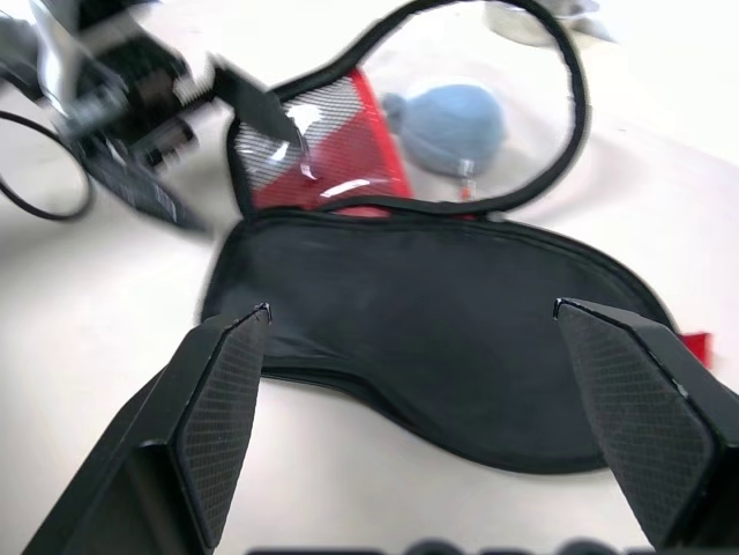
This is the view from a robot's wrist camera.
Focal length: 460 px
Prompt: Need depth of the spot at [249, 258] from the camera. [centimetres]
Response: 28.8 cm

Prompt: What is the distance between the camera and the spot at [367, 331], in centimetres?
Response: 26.3 cm

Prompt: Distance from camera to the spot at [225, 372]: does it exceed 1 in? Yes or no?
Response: yes

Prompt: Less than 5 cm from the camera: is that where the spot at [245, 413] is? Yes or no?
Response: no

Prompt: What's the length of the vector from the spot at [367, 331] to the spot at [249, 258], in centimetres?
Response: 8.9 cm

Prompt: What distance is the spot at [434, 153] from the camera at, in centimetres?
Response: 35.2 cm

